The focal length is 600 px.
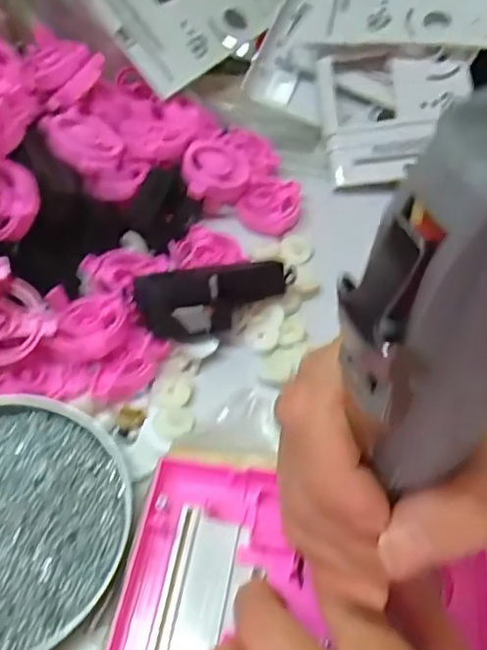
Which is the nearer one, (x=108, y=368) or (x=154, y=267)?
(x=108, y=368)

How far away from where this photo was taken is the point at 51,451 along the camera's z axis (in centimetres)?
32.8

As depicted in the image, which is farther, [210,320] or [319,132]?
[319,132]

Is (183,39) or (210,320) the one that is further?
(183,39)

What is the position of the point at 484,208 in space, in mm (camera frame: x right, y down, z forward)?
(37, -18, 93)

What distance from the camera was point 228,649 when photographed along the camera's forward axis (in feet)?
0.727

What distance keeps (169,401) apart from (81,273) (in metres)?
0.108

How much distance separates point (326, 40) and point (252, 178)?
0.422 ft

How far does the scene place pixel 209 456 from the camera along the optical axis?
0.308 m

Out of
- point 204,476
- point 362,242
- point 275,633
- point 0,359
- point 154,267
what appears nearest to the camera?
point 275,633

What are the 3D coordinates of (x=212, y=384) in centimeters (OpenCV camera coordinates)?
(-1.9, 3.7, 37.3)

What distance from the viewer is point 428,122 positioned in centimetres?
47.6

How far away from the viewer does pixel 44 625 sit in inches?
10.95

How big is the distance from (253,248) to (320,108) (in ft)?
0.486

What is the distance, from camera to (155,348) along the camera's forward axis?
0.375 meters

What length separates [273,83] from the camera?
20.63 inches

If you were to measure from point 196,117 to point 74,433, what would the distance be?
28.4 cm

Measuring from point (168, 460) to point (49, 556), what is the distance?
0.250 ft

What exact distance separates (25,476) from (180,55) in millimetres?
353

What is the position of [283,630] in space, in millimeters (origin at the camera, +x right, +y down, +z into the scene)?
(15, 115, 220)

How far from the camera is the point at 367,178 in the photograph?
18.87 inches

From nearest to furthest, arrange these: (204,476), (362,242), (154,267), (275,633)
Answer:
(275,633), (204,476), (154,267), (362,242)

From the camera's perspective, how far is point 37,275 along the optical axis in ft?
1.367
